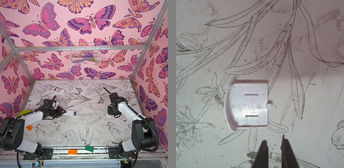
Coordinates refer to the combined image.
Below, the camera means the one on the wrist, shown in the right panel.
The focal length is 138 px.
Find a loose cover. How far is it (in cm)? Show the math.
Position in the image: (248, 105)
Endpoints: (248, 128), (248, 79)
Size in pixels = 128 - 79 = 49 px
Physical size ≈ 5.2 cm
Depth = focal length × physical size / size in pixels = 138 × 5.2 / 49 = 14.6 cm
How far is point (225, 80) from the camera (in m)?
0.142
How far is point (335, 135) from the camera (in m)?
0.160
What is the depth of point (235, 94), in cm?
14.4
